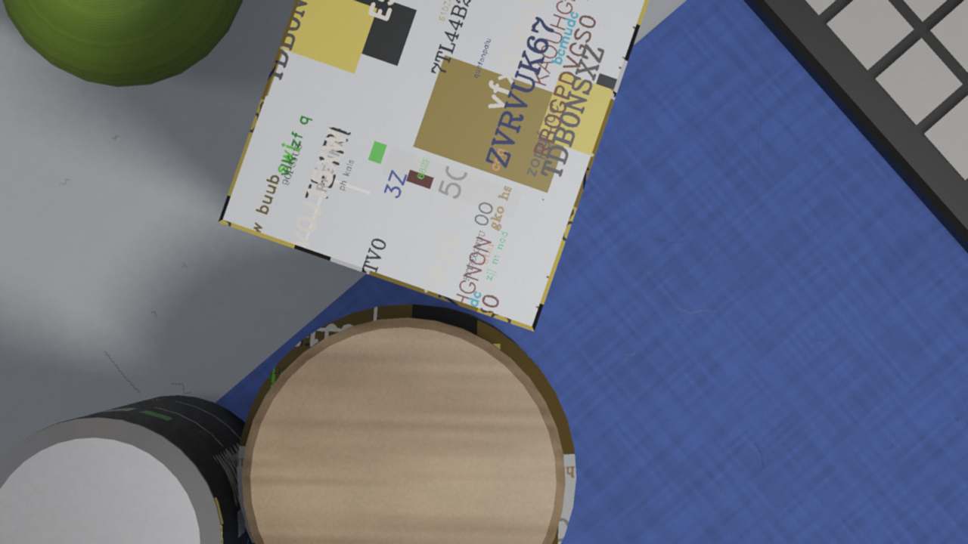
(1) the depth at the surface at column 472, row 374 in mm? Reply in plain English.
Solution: Along the camera's viewing axis, the surface at column 472, row 374 is 493mm out.
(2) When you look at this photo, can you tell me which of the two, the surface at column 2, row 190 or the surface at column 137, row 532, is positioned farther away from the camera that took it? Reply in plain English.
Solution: Checking the surface at column 2, row 190 against the surface at column 137, row 532, the farther from the camera turns out to be the surface at column 2, row 190.
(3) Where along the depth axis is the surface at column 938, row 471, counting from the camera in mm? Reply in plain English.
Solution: The depth of the surface at column 938, row 471 is 613mm.
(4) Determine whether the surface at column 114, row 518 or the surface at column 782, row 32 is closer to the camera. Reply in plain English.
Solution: Between the surface at column 114, row 518 and the surface at column 782, row 32, the one closer to the camera is the surface at column 114, row 518.
